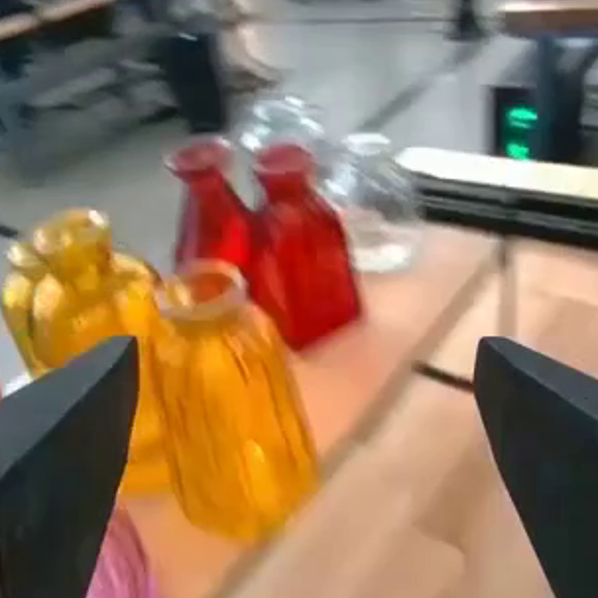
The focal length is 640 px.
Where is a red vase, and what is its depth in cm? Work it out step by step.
Position in the image: (303, 290)
Edge pixels: (271, 148), (315, 339)
Apparent span = √((315 − 271)² + (339 − 148)²) = 196 px
Real span ≈ 11.2 cm
Depth = focal length × real span ÷ apparent span = 640 × 11.2 ÷ 196 = 36.6 cm
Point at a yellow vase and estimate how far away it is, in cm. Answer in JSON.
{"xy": [242, 447], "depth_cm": 24.8}
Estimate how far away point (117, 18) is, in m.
3.75
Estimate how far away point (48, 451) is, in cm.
7.0
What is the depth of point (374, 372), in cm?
34.6
